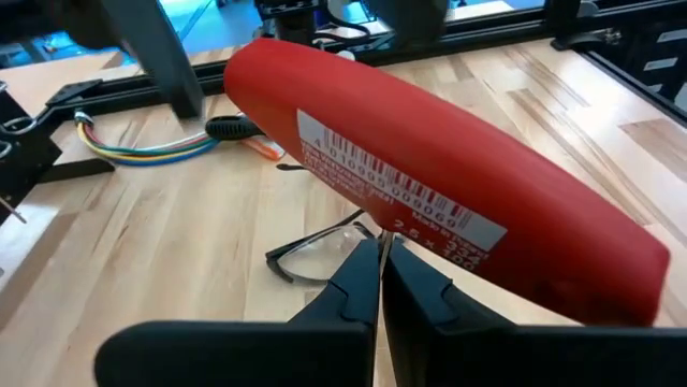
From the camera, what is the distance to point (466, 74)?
0.451 meters

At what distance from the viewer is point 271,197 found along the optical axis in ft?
1.089

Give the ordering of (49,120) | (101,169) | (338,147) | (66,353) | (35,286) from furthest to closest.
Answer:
(49,120) → (101,169) → (35,286) → (66,353) → (338,147)

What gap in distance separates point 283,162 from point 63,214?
0.761 feet

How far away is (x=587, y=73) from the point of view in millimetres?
414

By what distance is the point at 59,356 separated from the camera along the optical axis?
0.243 m

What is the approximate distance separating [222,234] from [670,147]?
40.8 cm

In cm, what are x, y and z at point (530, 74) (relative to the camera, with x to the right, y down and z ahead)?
(22.9, -15.2, 43.0)

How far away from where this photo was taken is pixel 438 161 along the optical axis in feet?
0.217

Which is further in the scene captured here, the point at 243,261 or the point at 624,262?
the point at 243,261

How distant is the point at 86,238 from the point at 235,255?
15.9cm

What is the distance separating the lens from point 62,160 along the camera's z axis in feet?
1.376

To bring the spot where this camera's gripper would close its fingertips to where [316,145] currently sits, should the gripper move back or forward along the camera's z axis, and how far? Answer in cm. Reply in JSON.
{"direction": "back", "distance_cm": 2.9}

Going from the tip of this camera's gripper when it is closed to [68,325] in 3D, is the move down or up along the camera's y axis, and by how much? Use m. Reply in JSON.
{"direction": "down", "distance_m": 0.078}

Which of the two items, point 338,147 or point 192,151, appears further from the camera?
point 192,151

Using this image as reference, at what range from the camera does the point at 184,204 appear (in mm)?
341

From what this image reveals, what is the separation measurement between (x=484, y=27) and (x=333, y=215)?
401 millimetres

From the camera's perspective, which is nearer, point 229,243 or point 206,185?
point 229,243

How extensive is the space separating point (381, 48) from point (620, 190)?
1.111ft

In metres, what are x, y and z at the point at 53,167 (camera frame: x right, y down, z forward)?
(-0.330, -0.033, 0.385)

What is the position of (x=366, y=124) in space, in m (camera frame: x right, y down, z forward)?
(0.004, -0.015, 0.071)

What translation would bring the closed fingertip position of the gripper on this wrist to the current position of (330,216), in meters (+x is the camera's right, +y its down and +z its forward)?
(-0.025, -0.002, 0.195)

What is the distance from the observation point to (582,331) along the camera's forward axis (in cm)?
3.5

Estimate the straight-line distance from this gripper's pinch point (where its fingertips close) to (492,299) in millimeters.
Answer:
158

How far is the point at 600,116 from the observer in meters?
0.353

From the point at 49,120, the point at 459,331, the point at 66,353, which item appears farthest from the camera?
the point at 49,120
